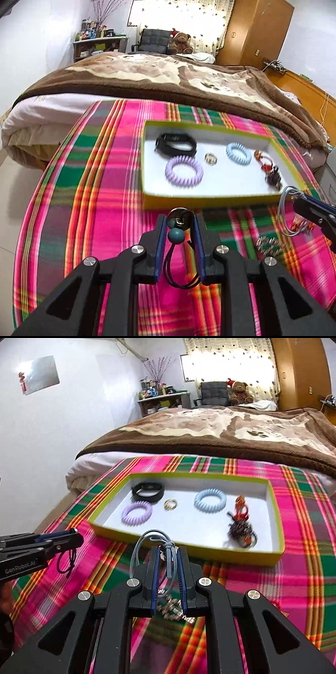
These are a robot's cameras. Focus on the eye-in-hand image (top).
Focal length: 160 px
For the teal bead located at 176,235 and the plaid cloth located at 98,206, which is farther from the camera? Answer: The plaid cloth.
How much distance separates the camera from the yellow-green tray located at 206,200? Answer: About 17.0 cm.
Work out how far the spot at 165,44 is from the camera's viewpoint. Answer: About 180.5 cm.
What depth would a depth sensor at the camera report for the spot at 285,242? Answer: About 16.5 cm.
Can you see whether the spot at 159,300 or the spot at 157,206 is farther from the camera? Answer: The spot at 157,206.
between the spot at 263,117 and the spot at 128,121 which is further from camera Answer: The spot at 263,117.
